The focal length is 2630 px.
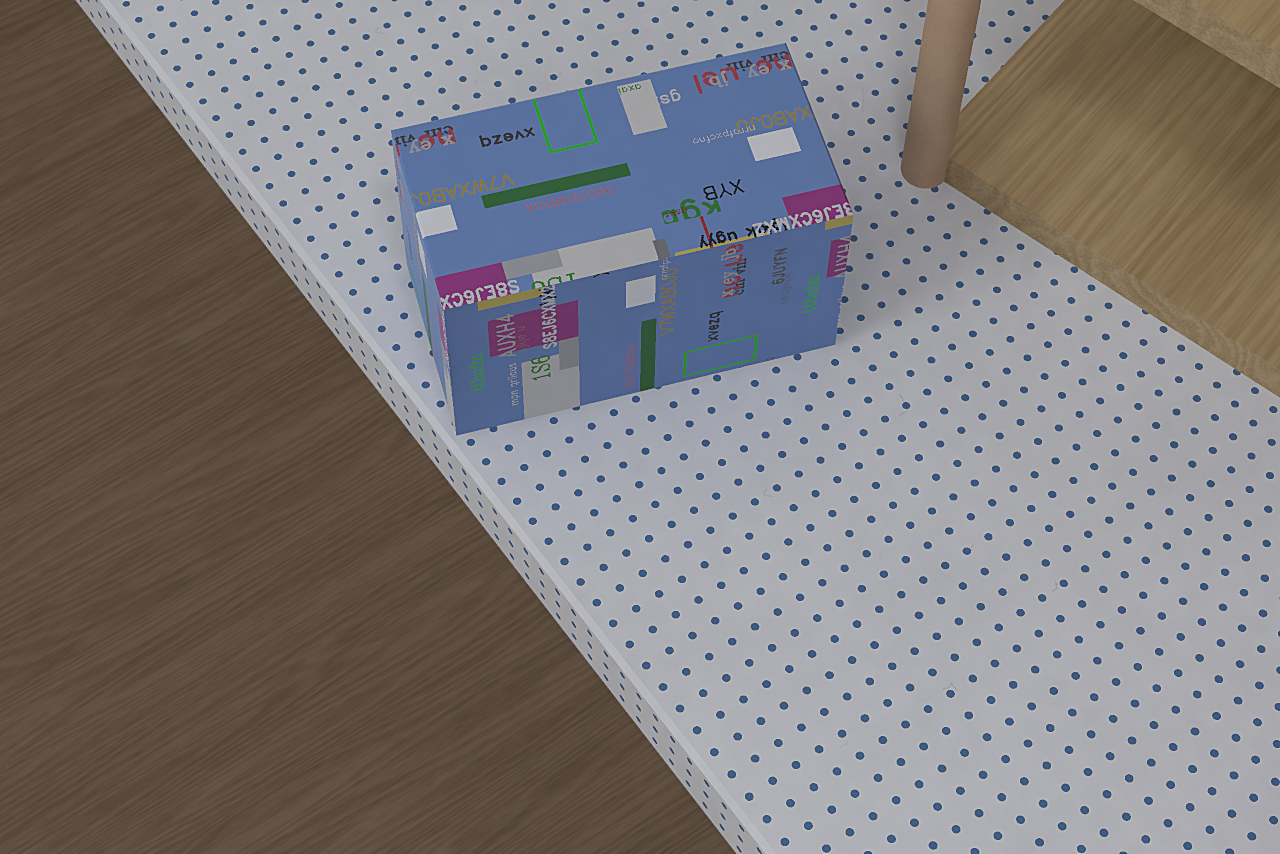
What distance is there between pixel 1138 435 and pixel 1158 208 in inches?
3.12

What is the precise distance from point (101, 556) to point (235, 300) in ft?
0.745

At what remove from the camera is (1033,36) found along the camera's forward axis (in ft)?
2.911

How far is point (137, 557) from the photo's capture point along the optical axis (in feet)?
6.041

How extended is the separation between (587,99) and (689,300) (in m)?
0.069

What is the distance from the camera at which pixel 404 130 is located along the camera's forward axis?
790 millimetres

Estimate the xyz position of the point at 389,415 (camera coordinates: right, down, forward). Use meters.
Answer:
(-0.181, -0.008, 1.901)

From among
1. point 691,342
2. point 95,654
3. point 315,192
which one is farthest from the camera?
point 95,654

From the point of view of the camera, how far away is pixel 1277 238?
847mm

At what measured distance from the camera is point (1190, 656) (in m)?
0.788

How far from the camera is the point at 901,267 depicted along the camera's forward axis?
856mm

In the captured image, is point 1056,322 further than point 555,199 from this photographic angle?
Yes

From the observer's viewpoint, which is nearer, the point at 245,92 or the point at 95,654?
the point at 245,92

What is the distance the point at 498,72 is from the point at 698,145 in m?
0.130

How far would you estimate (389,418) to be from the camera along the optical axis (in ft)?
6.233

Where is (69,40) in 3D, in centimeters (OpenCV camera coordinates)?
(-44.9, -30.4, 206.8)

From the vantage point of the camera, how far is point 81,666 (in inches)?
70.83
